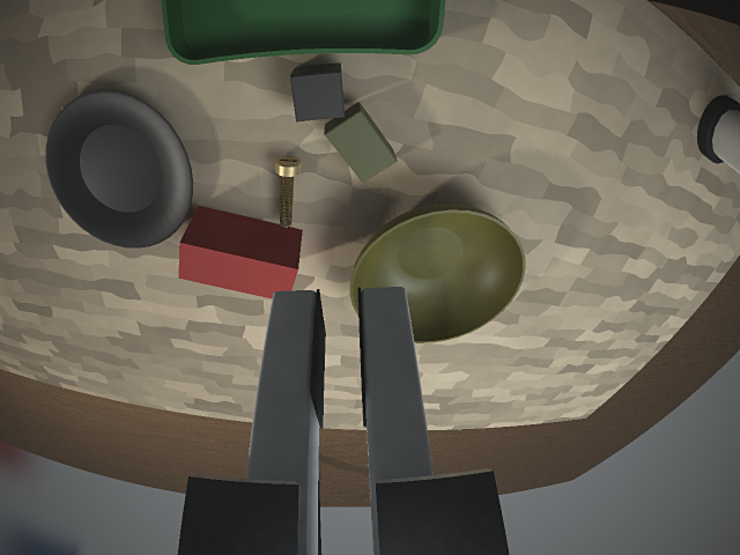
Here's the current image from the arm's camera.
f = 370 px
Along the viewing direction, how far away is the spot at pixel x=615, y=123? 30.6 cm.
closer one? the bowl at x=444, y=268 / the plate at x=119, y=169 The plate.
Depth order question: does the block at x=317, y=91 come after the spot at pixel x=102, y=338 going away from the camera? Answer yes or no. No.
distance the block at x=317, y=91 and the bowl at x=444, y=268 24.8 cm.
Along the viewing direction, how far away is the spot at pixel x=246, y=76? 26.5 cm.
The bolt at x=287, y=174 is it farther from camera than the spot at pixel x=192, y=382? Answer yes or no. No.
